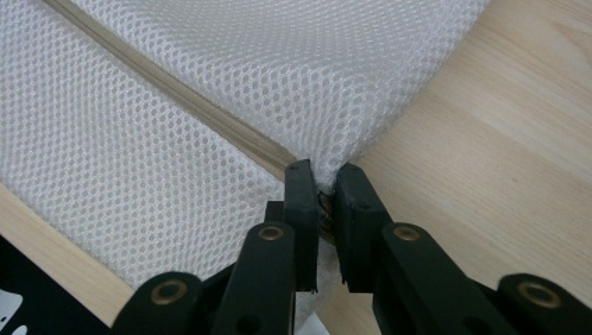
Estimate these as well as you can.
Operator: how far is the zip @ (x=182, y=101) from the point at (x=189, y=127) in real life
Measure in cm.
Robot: 1.4 cm.
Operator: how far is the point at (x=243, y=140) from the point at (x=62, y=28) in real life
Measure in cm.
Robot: 12.7 cm.
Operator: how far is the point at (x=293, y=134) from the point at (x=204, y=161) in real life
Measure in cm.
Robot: 5.2 cm.
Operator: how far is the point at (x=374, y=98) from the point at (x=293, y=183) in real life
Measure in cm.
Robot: 3.9 cm.
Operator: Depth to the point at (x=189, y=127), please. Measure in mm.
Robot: 145 mm.
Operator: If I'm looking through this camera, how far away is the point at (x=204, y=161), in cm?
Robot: 14.2 cm.
